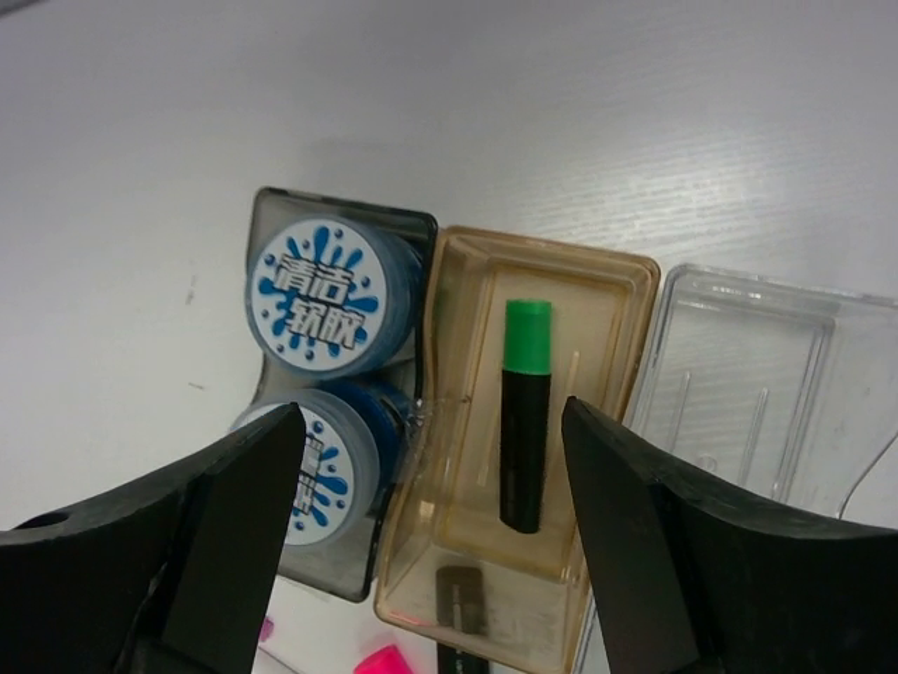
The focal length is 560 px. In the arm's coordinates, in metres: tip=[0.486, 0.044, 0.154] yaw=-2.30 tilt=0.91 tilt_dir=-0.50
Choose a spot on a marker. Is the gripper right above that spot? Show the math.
Marker: pixel (528, 316)
Going straight down, the gripper lands at: (505, 383)
Error right in the image ≈ 0.011 m
Error up in the image ≈ 0.030 m
Image right, in the arm's axes = (cos(yaw), sin(yaw)) = (cos(-2.30), sin(-2.30)) = (-0.666, -0.746)
Image up, in the arm's axes = (-sin(yaw), cos(yaw)) = (0.746, -0.666)
Move = error right × image right + error up × image up = 0.011 × (-0.666, -0.746) + 0.030 × (0.746, -0.666) = (0.015, -0.028) m
Target = tip + move = (0.486, 0.044) + (0.015, -0.028) = (0.501, 0.016) m
Distance to move = √(0.015² + (-0.028)²) = 0.032 m
Lined up (within 0.02 m)? 0.032 ≥ 0.02, so no
